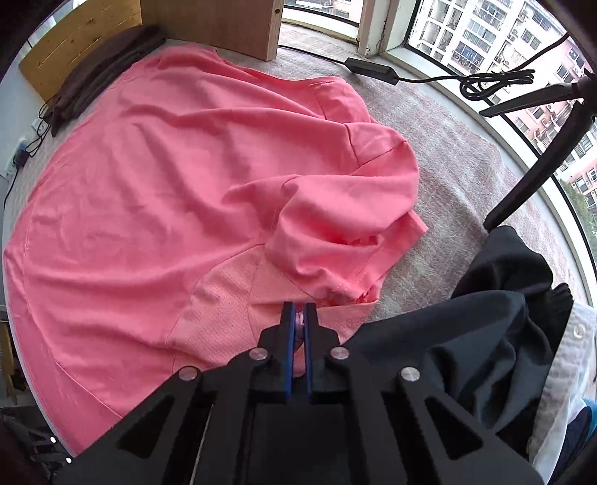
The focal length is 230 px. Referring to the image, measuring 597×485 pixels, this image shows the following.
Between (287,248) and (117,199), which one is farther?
(117,199)

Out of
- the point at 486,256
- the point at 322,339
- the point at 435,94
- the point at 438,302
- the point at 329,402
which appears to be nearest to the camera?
the point at 329,402

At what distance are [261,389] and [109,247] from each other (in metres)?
0.192

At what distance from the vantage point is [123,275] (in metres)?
0.134

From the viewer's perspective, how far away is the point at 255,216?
15.1cm

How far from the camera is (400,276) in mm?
151

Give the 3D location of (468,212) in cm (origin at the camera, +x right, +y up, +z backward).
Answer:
(14.9, 3.2, -15.9)

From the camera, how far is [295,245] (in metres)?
0.128

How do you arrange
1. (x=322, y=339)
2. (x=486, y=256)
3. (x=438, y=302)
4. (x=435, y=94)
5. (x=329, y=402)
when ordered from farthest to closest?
(x=435, y=94), (x=438, y=302), (x=486, y=256), (x=322, y=339), (x=329, y=402)

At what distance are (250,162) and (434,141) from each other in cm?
18.0

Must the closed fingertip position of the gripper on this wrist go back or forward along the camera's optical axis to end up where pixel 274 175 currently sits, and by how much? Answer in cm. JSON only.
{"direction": "forward", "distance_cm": 2.9}

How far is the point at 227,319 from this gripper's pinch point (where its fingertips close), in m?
0.045

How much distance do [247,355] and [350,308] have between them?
77mm

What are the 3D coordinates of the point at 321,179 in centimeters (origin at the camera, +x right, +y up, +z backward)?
(1.4, 4.4, -13.8)

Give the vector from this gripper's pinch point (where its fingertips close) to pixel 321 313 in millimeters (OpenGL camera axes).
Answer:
(12, -1, -1)

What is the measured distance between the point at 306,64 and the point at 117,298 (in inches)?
12.64

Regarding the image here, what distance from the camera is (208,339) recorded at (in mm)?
124

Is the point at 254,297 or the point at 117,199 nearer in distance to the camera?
the point at 254,297

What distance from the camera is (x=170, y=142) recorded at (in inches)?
6.93

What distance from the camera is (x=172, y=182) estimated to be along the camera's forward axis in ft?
0.542

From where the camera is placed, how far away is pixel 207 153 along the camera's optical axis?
0.171 meters

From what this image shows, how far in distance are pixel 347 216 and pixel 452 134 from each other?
18.6cm

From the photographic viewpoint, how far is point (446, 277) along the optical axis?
149 mm

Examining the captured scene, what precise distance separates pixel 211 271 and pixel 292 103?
6.08 inches

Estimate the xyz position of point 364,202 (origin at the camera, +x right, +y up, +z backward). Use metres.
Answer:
(0.041, 0.029, -0.136)

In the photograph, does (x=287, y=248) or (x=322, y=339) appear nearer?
(x=322, y=339)

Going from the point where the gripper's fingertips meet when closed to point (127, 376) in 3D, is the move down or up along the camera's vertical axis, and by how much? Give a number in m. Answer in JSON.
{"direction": "down", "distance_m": 0.066}
